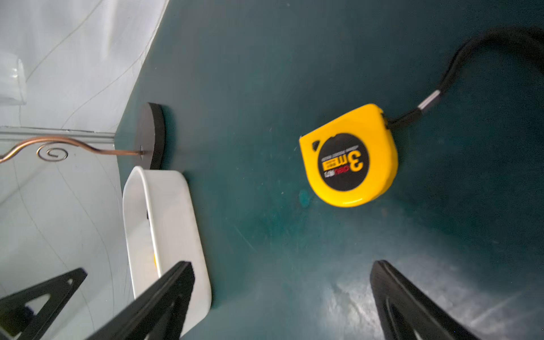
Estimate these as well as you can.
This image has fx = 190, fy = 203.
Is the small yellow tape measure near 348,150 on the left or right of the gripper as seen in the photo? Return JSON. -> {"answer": "right"}
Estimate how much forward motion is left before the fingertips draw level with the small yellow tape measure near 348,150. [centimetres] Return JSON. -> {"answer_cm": 4.9}
